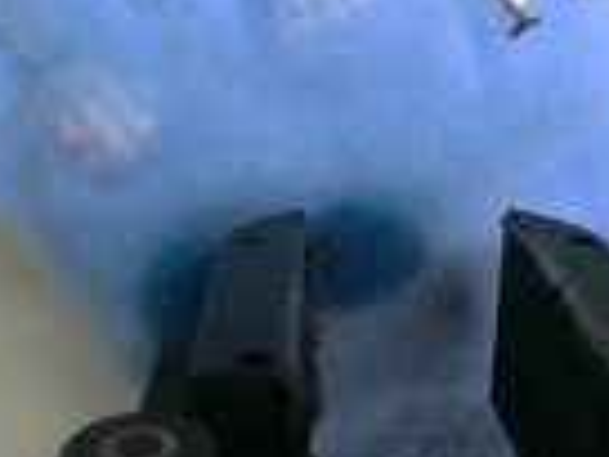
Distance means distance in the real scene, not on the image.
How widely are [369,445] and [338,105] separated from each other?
3.9cm

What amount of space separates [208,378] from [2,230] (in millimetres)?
70

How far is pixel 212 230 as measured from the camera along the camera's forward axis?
107 mm

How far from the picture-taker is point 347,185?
112 mm

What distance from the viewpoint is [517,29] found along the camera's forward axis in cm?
11.7

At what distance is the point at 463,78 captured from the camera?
11.5cm

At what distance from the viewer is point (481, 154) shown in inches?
4.51

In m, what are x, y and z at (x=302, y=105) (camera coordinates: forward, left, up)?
(0.111, 0.000, 0.014)

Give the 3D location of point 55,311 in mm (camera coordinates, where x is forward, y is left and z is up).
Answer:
(130, 33, -11)

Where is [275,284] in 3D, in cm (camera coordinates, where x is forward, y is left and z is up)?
(8.0, 0.2, -0.5)

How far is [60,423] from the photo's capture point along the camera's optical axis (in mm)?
131

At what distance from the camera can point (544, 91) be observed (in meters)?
0.117

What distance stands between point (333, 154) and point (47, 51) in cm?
3.4

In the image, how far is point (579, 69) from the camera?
0.388 feet

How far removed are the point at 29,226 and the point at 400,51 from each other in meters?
0.047

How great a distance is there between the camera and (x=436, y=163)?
0.372ft
